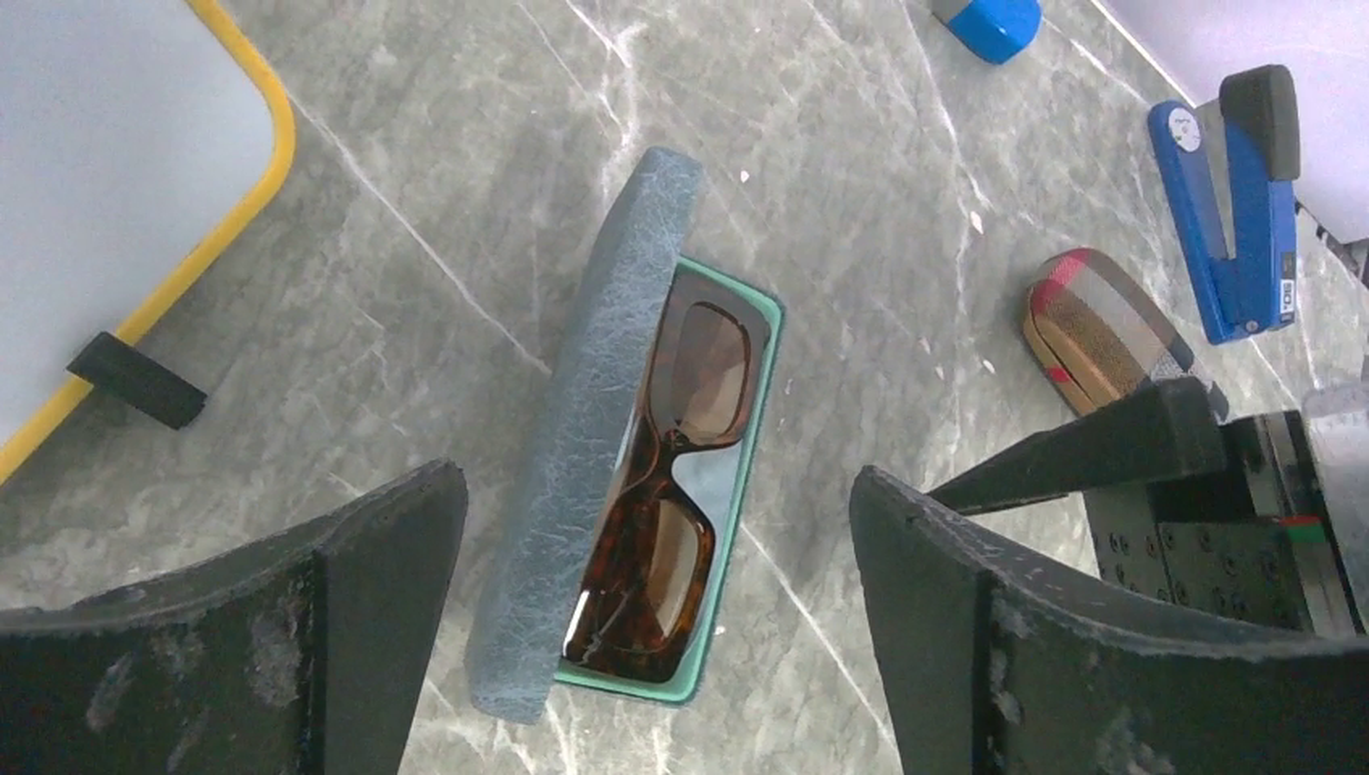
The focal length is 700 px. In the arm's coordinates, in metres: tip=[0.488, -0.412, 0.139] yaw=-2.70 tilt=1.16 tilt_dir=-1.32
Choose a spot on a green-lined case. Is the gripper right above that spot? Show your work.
Green-lined case: at (677, 690)
Where the gripper would land: (611, 486)
Error right in the picture ≈ 0.047 m
Error up in the picture ≈ -0.063 m
Picture right, in the arm's axes = (cos(yaw), sin(yaw)) = (cos(-2.70), sin(-2.70)) = (-0.904, -0.427)
Picture up, in the arm's axes = (-sin(yaw), cos(yaw)) = (0.427, -0.904)
Move = error right · picture right + error up · picture up = 0.047 · (-0.904, -0.427) + (-0.063) · (0.427, -0.904) = (-0.069, 0.037) m
Target = tip + move = (0.488, -0.412) + (-0.069, 0.037) = (0.419, -0.375) m
Length of the move = √((-0.069)² + 0.037²) = 0.078 m
Lined up (within 0.02 m)? 0.078 ≥ 0.02, so no
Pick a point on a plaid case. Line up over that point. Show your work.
Plaid case: at (1105, 343)
Where the gripper would land: (611, 486)
Error right in the picture ≈ 0.256 m
Error up in the picture ≈ 0.083 m
Picture right, in the arm's axes = (cos(yaw), sin(yaw)) = (cos(-2.70), sin(-2.70)) = (-0.904, -0.427)
Picture up, in the arm's axes = (-sin(yaw), cos(yaw)) = (0.427, -0.904)
Move = error right · picture right + error up · picture up = 0.256 · (-0.904, -0.427) + 0.083 · (0.427, -0.904) = (-0.196, -0.184) m
Target = tip + move = (0.488, -0.412) + (-0.196, -0.184) = (0.292, -0.596) m
Length of the move = √((-0.196)² + (-0.184)²) = 0.269 m
Lined up already (within 0.02 m)? 0.269 ≥ 0.02, so no
